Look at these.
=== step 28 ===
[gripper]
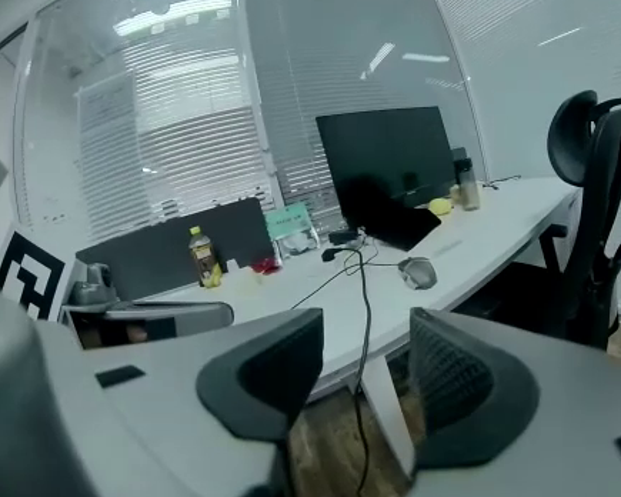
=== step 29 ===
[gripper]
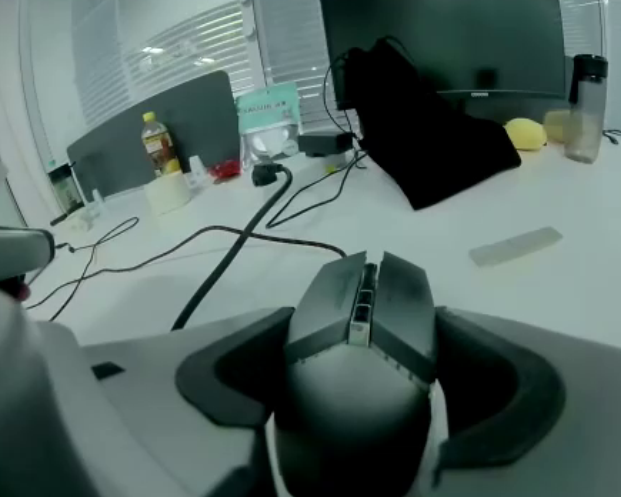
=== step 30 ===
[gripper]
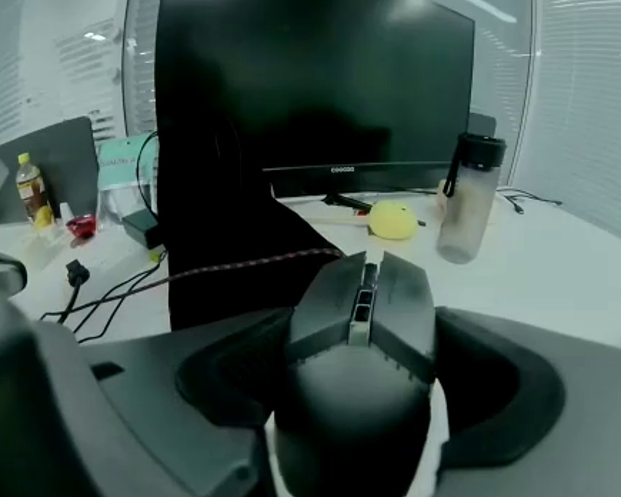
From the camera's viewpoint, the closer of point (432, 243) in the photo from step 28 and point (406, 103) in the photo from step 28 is point (432, 243) in the photo from step 28.
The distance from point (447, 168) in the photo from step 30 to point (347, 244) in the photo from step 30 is 29.8 cm.
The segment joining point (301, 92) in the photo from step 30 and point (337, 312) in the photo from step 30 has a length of 33.0 cm.
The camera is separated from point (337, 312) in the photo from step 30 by 9.7 cm.
